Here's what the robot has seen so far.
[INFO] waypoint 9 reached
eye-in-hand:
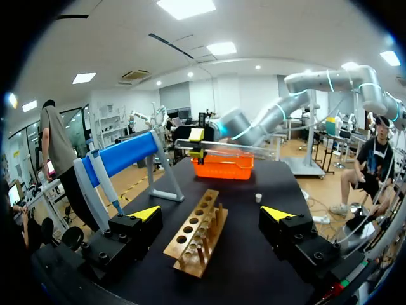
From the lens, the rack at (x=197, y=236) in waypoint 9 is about 27.5 cm away.
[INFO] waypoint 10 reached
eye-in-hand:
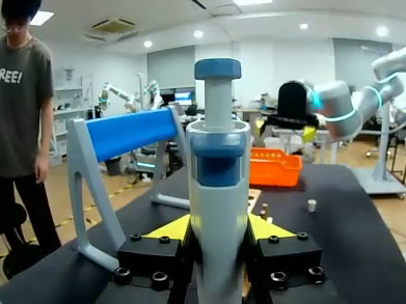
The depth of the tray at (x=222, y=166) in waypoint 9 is 60.7 cm.
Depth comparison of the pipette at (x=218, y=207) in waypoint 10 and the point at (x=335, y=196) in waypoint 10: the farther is the point at (x=335, y=196) in waypoint 10.
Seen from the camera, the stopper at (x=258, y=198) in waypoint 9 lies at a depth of 44.0 cm.
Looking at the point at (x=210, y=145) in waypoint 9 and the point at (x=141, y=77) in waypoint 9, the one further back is the point at (x=141, y=77) in waypoint 9.
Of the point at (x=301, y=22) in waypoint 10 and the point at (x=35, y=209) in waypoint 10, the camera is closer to the point at (x=35, y=209) in waypoint 10.
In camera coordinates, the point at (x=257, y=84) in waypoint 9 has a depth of 440.1 cm.
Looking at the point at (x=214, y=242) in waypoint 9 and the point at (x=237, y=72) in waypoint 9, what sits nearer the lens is the point at (x=214, y=242) in waypoint 9.
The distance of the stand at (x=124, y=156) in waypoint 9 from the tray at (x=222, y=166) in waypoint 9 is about 41.6 cm.
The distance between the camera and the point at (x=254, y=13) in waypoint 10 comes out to 335.1 cm.
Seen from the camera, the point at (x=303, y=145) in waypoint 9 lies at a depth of 364.9 cm.
